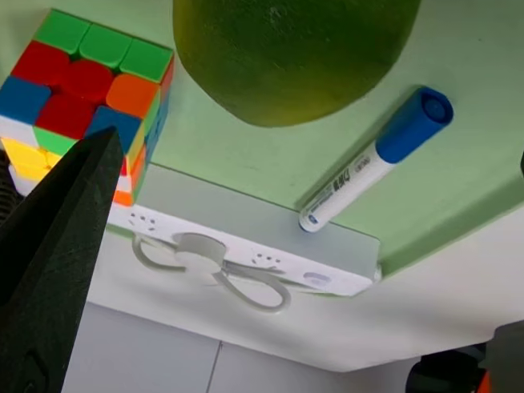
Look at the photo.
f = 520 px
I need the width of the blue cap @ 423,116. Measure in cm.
1.7 cm
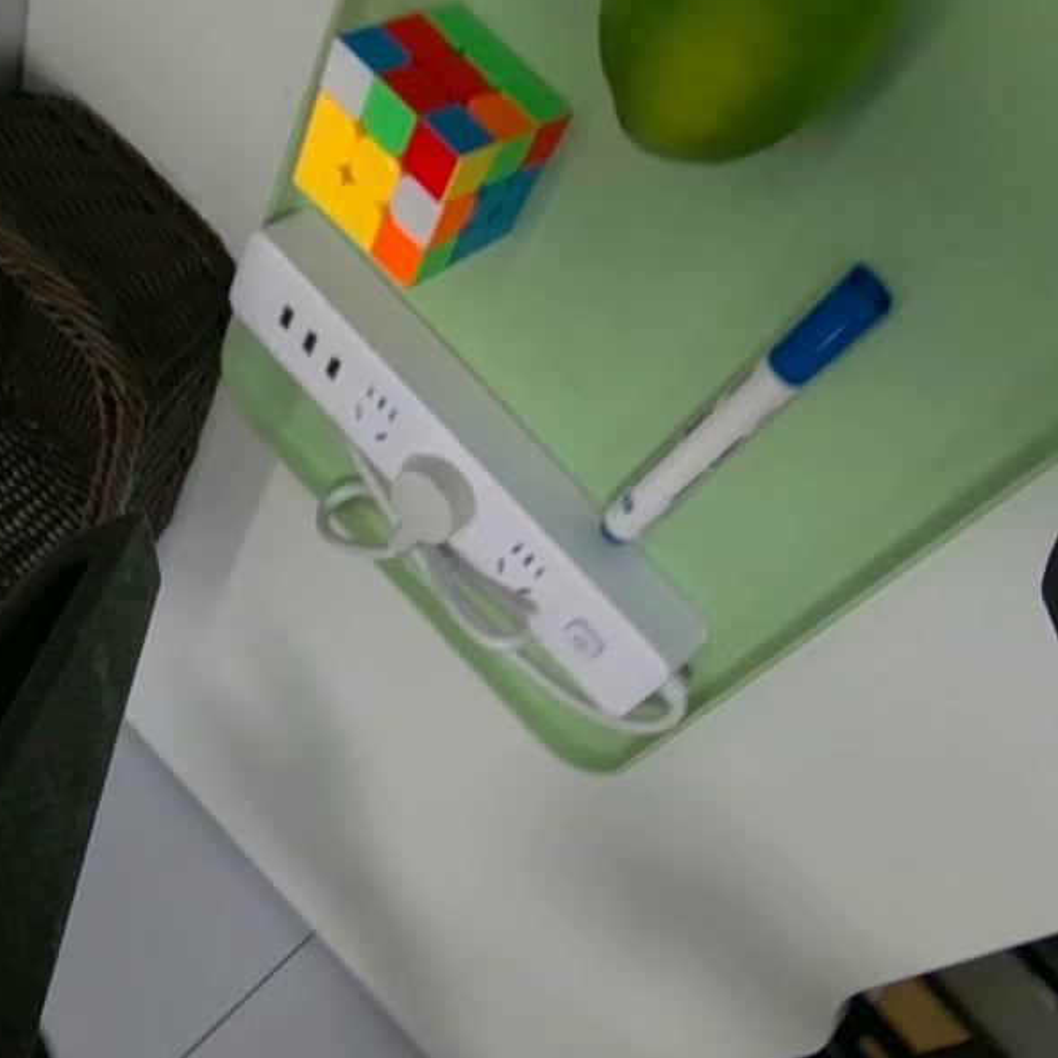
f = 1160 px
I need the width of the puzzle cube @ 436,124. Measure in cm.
8.3 cm
